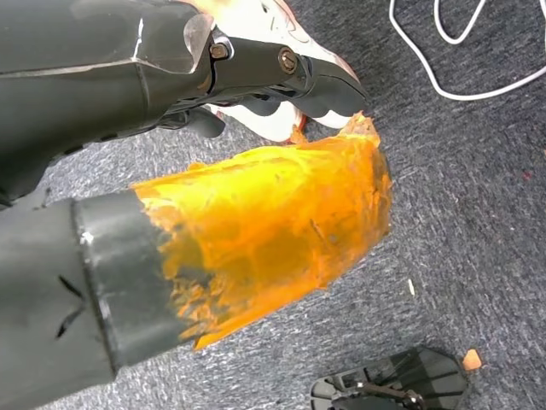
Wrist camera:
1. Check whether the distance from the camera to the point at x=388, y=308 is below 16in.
no
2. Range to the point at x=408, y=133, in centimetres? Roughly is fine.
I'd estimate 59cm.
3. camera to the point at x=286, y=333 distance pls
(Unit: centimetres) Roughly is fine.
Looks like 62cm.
